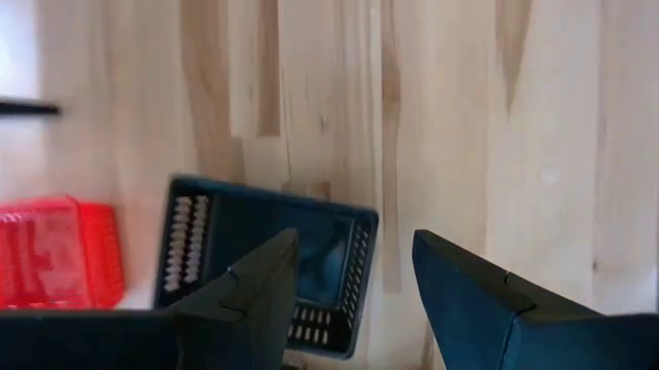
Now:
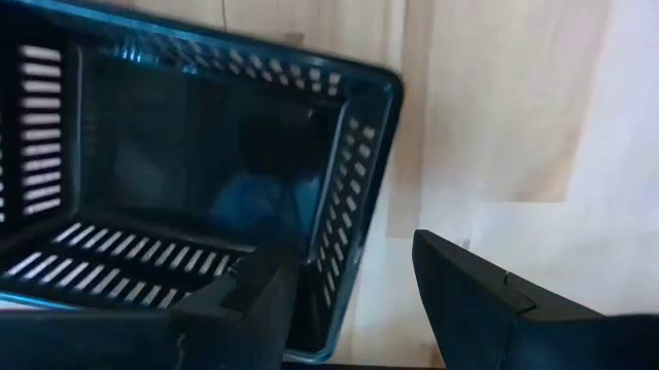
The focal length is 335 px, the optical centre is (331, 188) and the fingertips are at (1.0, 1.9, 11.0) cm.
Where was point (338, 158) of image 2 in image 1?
[352, 246]
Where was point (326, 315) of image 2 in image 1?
[349, 332]
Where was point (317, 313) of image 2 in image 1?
[344, 332]
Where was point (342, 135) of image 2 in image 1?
[353, 234]
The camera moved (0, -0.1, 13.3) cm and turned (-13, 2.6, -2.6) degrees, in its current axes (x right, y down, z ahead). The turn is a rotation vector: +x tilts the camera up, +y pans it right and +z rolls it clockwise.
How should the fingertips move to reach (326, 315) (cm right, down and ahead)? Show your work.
Match in image 1: (349, 332)
Lens distortion: small
With the camera's turn undone = (349, 332) rotated by (13, -2.6, 2.6) degrees = (329, 249)
Shift in y = 249 - 315 = -66 px
Pixels from centre = 249 - 188 = 61 px
Depth = (focal length * move down - pixels from centre * move ahead) / shift = (335 * (-0.1) - 61 * 13.3) / (-66) = (-33.5 - 811.3) / (-66) = -844.8 / (-66) = 12.8 cm
Right of the camera = (x - centre x) * depth / focal length = (326 - 331) * 12.8 / 335 = -0.2 cm
Down from the camera = (y - centre y) * depth / focal length = (315 - 188) * 12.8 / 335 = 4.9 cm
Offset = (right, down, depth) - fingertips = (-0.2, 4.9, 12.8) - (1.0, 1.9, 11.0) = (-1.2, 3.0, 1.8) cm
Between the fingers? no
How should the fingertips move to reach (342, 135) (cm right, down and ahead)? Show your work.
Match in image 1: (353, 234)
Lens distortion: small
With the camera's turn undone = (353, 234) rotated by (13, -2.6, 2.6) degrees = (337, 158)
Shift in y = 158 - 135 = 23 px
Pixels from centre = 158 - 188 = -30 px
Depth = (focal length * move down - pixels from centre * move ahead) / shift = (335 * (-0.1) - (-30) * 13.3) / 23 = (-33.5 - (-399)) / 23 = 365.5 / 23 = 15.9 cm
Right of the camera = (x - centre x) * depth / focal length = (342 - 331) * 15.9 / 335 = 0.5 cm
Down from the camera = (y - centre y) * depth / focal length = (135 - 188) * 15.9 / 335 = -2.5 cm
Offset = (right, down, depth) - fingertips = (0.5, -2.5, 15.9) - (1.0, 1.9, 11.0) = (-0.5, -4.4, 4.9) cm
Between the fingers? no
